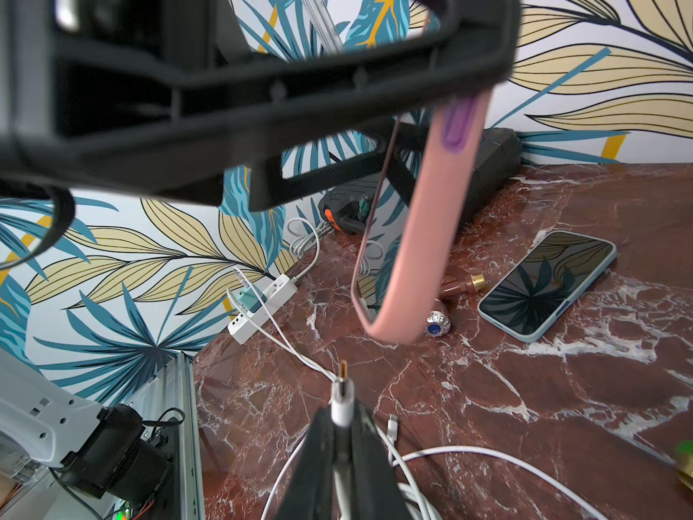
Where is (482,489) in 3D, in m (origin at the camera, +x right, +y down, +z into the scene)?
(0.115, 0.180, 0.251)

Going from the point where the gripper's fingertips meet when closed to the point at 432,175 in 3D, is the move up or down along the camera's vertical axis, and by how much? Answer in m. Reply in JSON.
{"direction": "up", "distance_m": 0.066}

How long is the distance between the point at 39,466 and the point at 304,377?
2.282 feet

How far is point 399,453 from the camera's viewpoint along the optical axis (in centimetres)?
30.0

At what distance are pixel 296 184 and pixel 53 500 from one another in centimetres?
79.8

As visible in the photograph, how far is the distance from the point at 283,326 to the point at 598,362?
1.511 ft

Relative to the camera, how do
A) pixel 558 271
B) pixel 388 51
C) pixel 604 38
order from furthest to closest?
pixel 604 38, pixel 558 271, pixel 388 51

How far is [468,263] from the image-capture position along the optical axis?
17.32 inches

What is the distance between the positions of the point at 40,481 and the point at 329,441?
0.92 metres

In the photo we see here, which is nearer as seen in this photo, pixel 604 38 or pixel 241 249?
pixel 604 38

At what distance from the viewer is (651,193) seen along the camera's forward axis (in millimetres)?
367

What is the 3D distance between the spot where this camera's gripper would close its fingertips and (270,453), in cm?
35.3

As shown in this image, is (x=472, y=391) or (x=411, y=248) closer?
(x=411, y=248)

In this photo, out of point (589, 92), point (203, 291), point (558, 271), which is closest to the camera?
point (558, 271)

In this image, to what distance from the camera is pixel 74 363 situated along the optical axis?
614 millimetres

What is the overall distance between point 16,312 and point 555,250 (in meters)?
0.92

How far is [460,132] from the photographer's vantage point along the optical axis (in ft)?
0.20

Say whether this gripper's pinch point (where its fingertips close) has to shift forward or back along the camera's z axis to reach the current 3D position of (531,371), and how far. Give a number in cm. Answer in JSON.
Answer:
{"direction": "forward", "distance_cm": 20.0}

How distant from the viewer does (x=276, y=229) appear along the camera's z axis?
2.492ft

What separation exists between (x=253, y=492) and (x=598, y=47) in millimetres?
680

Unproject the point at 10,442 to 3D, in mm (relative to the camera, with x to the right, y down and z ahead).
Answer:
(-359, 182, 305)

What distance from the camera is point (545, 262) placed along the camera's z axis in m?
0.36

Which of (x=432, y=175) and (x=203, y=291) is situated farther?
(x=203, y=291)

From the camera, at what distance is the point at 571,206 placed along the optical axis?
415 millimetres

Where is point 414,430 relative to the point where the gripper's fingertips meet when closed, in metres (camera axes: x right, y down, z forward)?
(0.073, 0.118, 0.216)

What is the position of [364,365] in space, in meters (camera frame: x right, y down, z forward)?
(0.025, 0.135, 0.406)

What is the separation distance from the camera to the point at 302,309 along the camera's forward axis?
57.7cm
